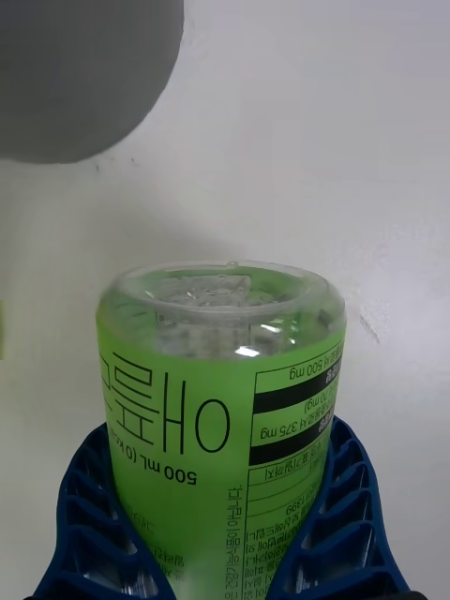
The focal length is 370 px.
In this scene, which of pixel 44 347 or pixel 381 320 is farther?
pixel 44 347

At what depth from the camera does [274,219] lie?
0.634ft

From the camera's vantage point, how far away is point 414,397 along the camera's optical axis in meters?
0.191

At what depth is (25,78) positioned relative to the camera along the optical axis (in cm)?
12.6

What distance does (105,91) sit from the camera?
0.158 metres

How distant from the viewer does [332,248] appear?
0.621 feet

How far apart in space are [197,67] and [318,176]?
8.6 cm

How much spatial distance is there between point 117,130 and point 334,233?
0.127 meters

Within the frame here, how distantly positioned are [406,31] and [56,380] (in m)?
0.262

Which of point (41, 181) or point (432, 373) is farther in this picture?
point (41, 181)

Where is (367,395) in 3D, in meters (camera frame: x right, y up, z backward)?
(0.076, -0.049, -0.194)

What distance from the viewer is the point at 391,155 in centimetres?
18.0

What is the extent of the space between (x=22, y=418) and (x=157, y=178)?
0.554 feet

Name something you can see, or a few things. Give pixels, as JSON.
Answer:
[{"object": "PET bottle", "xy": [221, 394]}]

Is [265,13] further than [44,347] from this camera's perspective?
No

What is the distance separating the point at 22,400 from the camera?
22.8 cm

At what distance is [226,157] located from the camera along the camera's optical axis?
19.4 cm

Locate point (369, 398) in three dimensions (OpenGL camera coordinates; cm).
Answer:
(7.7, -5.1, -19.4)
